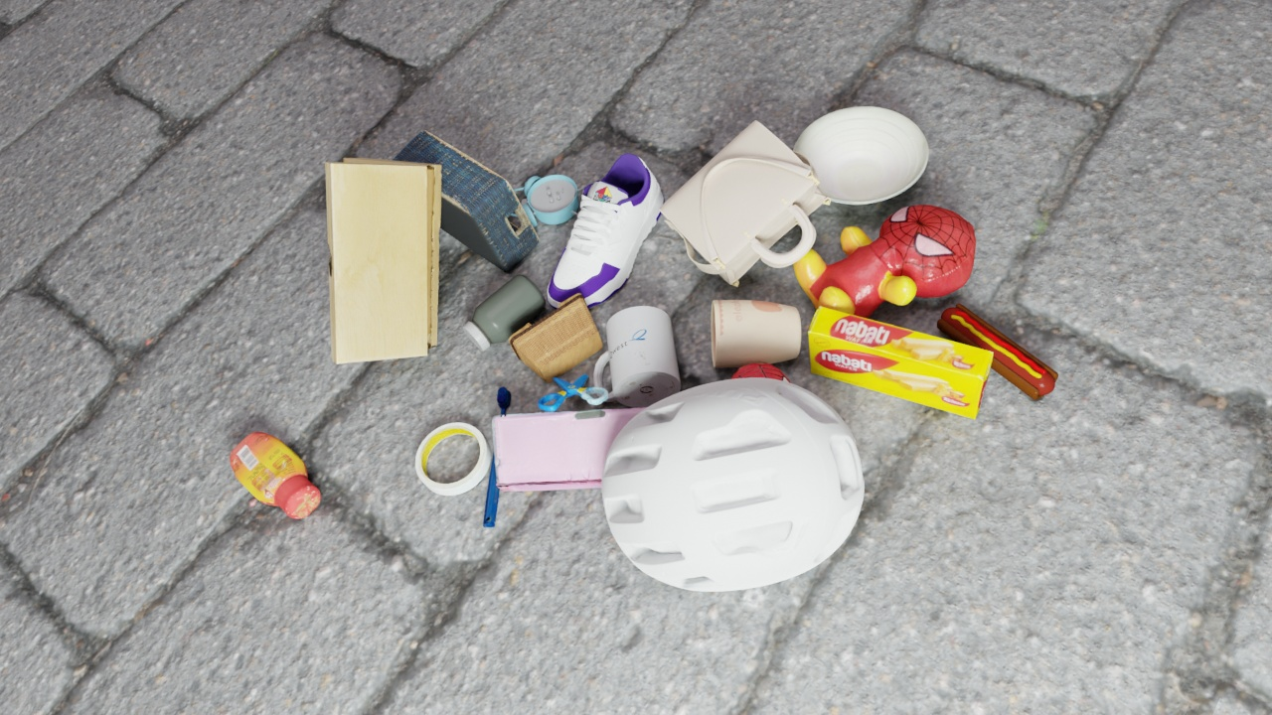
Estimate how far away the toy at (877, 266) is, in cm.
112.0
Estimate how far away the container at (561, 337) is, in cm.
118.4
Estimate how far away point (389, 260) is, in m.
1.11
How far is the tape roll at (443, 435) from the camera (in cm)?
114.4
